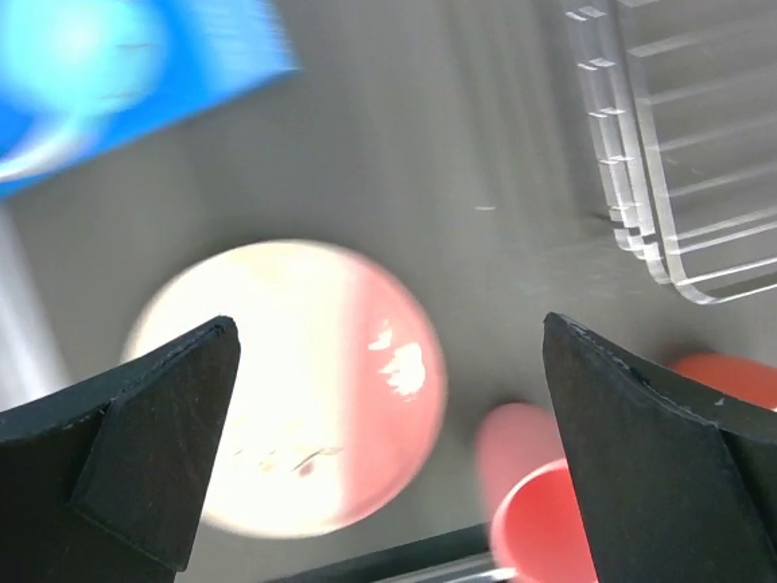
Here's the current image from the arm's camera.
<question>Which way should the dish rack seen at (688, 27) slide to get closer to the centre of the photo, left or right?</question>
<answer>Left</answer>
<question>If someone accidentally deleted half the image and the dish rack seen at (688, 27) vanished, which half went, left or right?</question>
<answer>Right</answer>
